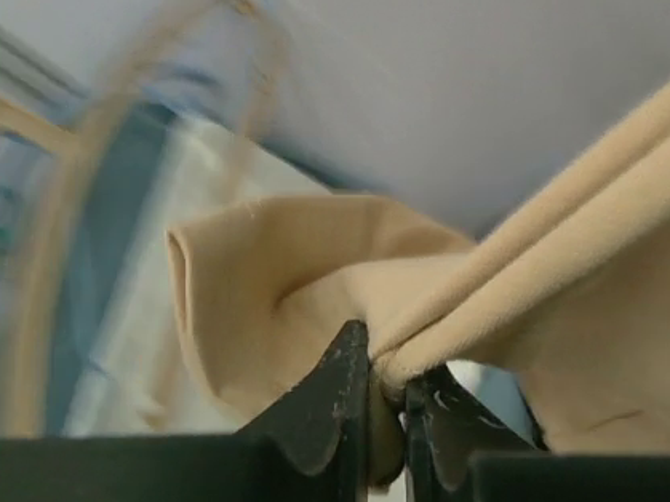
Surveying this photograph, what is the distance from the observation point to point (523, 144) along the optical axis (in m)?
0.641

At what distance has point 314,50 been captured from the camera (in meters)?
0.569

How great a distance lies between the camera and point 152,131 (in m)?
0.522

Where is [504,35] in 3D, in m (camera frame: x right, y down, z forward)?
(0.155, -0.197, 0.558)

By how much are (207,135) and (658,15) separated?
16.59 inches

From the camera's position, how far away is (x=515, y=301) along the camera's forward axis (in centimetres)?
11.1

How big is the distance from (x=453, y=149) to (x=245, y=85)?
0.219 meters

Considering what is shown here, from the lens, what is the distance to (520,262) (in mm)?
112

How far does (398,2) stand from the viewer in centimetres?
53.9

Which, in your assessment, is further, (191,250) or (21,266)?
(21,266)

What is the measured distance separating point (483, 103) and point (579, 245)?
530 millimetres

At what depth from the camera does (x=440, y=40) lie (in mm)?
562

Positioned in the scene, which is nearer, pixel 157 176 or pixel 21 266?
pixel 21 266

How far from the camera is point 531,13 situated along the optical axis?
0.543 meters

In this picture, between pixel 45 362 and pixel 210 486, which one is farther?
pixel 45 362

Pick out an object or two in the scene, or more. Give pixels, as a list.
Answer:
- cloth (654, 237)

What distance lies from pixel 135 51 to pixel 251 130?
0.122m

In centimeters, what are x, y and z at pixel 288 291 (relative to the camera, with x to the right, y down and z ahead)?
(-1.3, 1.1, 17.6)
